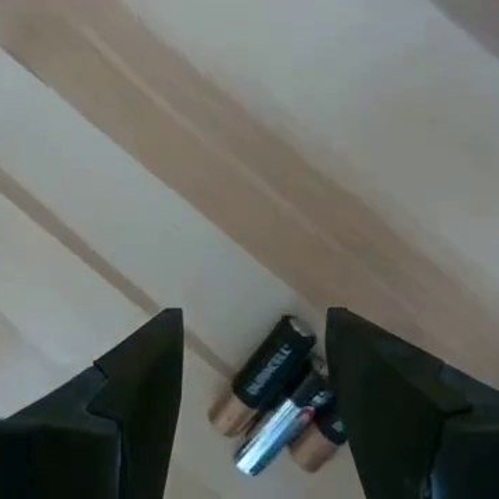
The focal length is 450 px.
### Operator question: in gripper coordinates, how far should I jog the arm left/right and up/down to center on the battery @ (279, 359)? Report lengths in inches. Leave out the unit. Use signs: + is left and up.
-0.6, -1.4

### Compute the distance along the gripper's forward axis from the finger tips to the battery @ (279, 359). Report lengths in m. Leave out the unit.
0.039

